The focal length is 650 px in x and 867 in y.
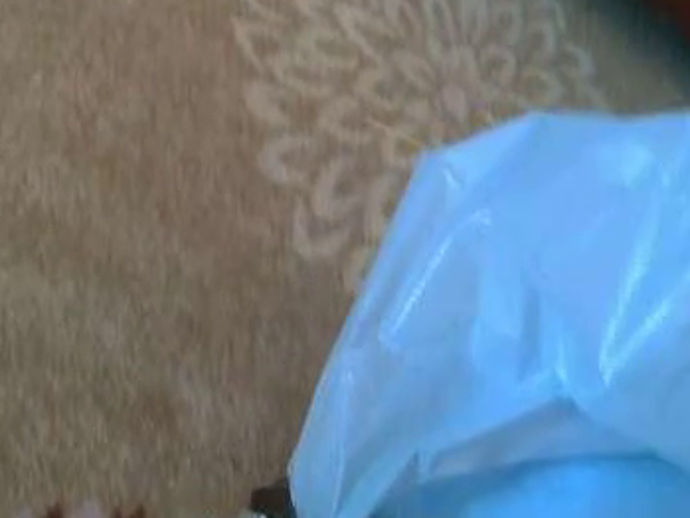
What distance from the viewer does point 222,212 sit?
1.559 ft

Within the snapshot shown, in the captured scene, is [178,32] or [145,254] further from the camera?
[178,32]

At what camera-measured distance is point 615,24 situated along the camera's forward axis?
811 millimetres

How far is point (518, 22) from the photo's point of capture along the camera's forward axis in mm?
728

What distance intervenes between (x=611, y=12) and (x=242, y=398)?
613 mm

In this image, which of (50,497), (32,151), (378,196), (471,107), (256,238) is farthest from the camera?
(471,107)

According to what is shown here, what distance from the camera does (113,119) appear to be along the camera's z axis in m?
0.456

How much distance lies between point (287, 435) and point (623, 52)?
57.4 centimetres

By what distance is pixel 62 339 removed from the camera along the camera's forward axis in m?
0.385

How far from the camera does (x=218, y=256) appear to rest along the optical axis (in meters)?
0.460

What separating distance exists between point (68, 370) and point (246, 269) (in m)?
0.140

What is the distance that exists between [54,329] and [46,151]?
99 millimetres

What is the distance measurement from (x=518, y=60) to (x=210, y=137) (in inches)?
14.34

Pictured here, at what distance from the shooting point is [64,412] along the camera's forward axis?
14.62 inches

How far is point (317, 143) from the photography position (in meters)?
0.540

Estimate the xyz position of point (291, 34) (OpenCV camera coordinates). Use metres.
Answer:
(-0.048, -0.147, 0.570)

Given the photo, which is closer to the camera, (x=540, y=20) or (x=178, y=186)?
(x=178, y=186)

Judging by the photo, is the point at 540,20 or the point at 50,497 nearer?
the point at 50,497

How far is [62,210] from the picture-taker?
41.3 cm

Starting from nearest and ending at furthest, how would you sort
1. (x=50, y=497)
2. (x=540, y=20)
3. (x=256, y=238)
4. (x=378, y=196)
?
(x=50, y=497)
(x=256, y=238)
(x=378, y=196)
(x=540, y=20)

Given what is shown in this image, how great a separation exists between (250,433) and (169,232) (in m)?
0.121

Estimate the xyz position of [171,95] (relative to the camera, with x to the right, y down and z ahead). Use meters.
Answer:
(-0.135, -0.094, 0.488)

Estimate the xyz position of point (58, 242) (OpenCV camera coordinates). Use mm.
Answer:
(-189, -9, 405)
